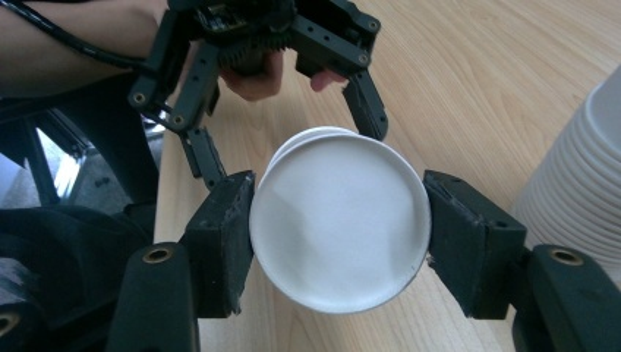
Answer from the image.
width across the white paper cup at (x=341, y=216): 4.9 centimeters.
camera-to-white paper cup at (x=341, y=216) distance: 8.7 centimeters.
